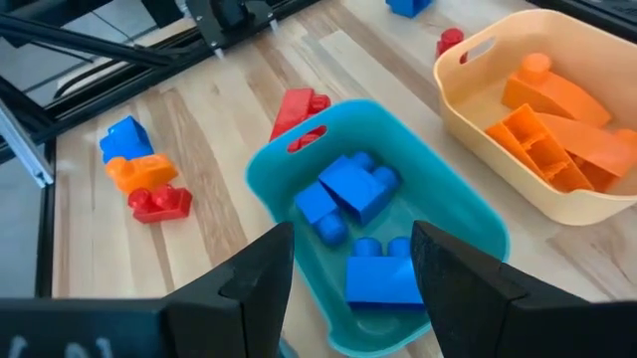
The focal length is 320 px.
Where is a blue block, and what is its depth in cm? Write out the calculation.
Location: (124, 143)
Opposite edges: (100, 144), (146, 133)
Size in pixels = sqrt((146 - 100)**2 + (144 - 133)**2) = 47 px
Real size ~ 6.5 cm
Distance = focal length * real size / size in pixels = 320 * 6.5 / 47 = 44.3 cm
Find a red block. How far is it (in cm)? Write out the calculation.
Location: (162, 205)
Opposite edges: (158, 188), (162, 220)
Size in pixels = sqrt((162 - 158)**2 + (220 - 188)**2) = 32 px
Real size ~ 4.0 cm
Distance = focal length * real size / size in pixels = 320 * 4.0 / 32 = 40.0 cm
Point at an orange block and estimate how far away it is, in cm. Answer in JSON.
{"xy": [146, 172], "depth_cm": 39.5}
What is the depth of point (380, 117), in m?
0.309
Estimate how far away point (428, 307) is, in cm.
8.9
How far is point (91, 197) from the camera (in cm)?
44.2
